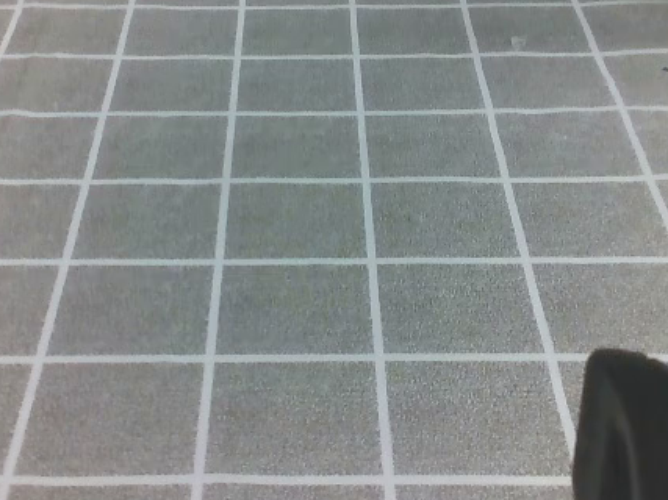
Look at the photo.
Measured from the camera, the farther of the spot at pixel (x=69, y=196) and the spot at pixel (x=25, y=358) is the spot at pixel (x=69, y=196).
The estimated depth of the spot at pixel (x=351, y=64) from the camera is 385 mm.
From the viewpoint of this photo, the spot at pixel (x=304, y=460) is 251 mm away.
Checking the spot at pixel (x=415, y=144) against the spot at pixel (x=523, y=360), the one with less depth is the spot at pixel (x=523, y=360).
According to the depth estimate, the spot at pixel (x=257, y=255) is 306 mm from the camera.
